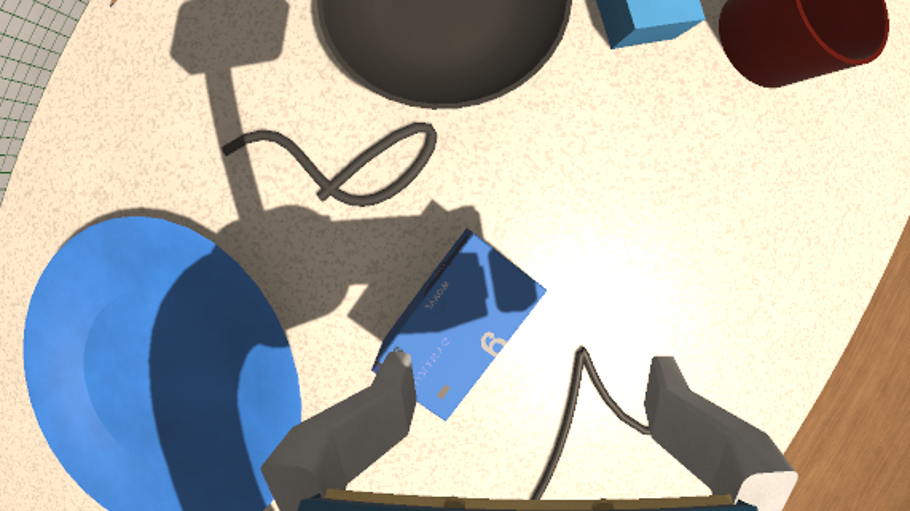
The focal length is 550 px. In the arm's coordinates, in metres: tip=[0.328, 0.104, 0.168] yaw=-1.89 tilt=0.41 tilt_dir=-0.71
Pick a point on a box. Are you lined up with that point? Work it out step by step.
Box: pixel (461, 322)
Going straight down, the gripper lands at: (499, 320)
Offset right in the image ≈ -0.018 m
Offset up in the image ≈ 0.000 m
Image right, in the arm's axes = (cos(yaw), sin(yaw)) = (cos(-1.89), sin(-1.89)) = (-0.314, -0.949)
Image up, in the arm's axes = (-sin(yaw), cos(yaw)) = (0.949, -0.314)
Move = offset right · image right + offset up · image up = -0.018 · (-0.314, -0.949) + 0.000 · (0.949, -0.314) = (0.006, 0.017) m
Target = tip + move = (0.328, 0.104) + (0.006, 0.017) = (0.334, 0.121) m
Length of the move = √(0.006² + 0.017²) = 0.018 m
Lined up (within 0.02 m)? 0.018 < 0.02, so yes
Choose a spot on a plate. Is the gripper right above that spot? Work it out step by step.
Plate: pixel (160, 376)
Going straight down, the gripper lands at: (499, 320)
Offset right in the image ≈ -0.215 m
Offset up in the image ≈ -0.046 m
Image right, in the arm's axes = (cos(yaw), sin(yaw)) = (cos(-1.89), sin(-1.89)) = (-0.314, -0.949)
Image up, in the arm's axes = (-sin(yaw), cos(yaw)) = (0.949, -0.314)
Move = offset right · image right + offset up · image up = -0.215 · (-0.314, -0.949) + (-0.046) · (0.949, -0.314) = (0.024, 0.218) m
Target = tip + move = (0.328, 0.104) + (0.024, 0.218) = (0.352, 0.322) m
Length of the move = √(0.024² + 0.218²) = 0.219 m
Lined up (within 0.02 m)? 0.219 ≥ 0.02, so no
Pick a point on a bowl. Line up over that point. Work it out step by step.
Bowl: pixel (443, 8)
Going straight down, the gripper lands at: (499, 320)
Offset right in the image ≈ -0.029 m
Offset up in the image ≈ 0.174 m
Image right, in the arm's axes = (cos(yaw), sin(yaw)) = (cos(-1.89), sin(-1.89)) = (-0.314, -0.949)
Image up, in the arm's axes = (-sin(yaw), cos(yaw)) = (0.949, -0.314)
Move = offset right · image right + offset up · image up = -0.029 · (-0.314, -0.949) + 0.174 · (0.949, -0.314) = (0.174, -0.027) m
Target = tip + move = (0.328, 0.104) + (0.174, -0.027) = (0.502, 0.077) m
Length of the move = √(0.174² + (-0.027)²) = 0.176 m
Lined up before the move (within 0.02 m)? 0.176 ≥ 0.02, so no
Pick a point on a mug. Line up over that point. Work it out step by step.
Mug: pixel (780, 26)
Going straight down, the gripper lands at: (499, 320)
Offset right in the image ≈ 0.153 m
Offset up in the image ≈ 0.163 m
Image right, in the arm's axes = (cos(yaw), sin(yaw)) = (cos(-1.89), sin(-1.89)) = (-0.314, -0.949)
Image up, in the arm's axes = (-sin(yaw), cos(yaw)) = (0.949, -0.314)
Move = offset right · image right + offset up · image up = 0.153 · (-0.314, -0.949) + 0.163 · (0.949, -0.314) = (0.107, -0.196) m
Target = tip + move = (0.328, 0.104) + (0.107, -0.196) = (0.435, -0.092) m
Length of the move = √(0.107² + (-0.196)²) = 0.223 m
Lined up before the move (within 0.02 m)? 0.223 ≥ 0.02, so no
